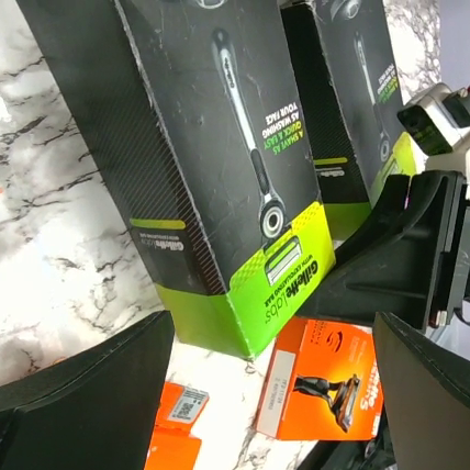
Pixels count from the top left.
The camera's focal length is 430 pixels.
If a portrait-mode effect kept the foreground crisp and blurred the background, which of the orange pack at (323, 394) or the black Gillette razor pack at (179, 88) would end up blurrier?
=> the orange pack
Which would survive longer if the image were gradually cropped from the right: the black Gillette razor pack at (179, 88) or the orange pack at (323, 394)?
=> the black Gillette razor pack
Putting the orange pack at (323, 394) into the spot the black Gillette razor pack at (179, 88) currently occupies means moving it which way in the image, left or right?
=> left
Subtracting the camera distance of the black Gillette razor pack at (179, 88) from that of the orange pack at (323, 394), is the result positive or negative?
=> positive
